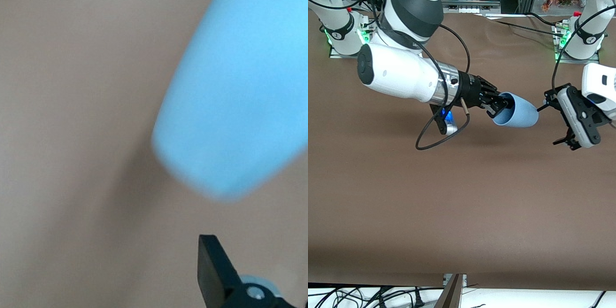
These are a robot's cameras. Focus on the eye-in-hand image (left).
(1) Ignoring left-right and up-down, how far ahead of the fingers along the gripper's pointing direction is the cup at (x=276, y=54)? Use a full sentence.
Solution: The forward offset of the cup at (x=276, y=54) from the gripper's fingertips along the gripper's axis is 2.7 cm.
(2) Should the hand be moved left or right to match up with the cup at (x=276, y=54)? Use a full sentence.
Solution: For alignment with the cup at (x=276, y=54), the direction of travel is right.
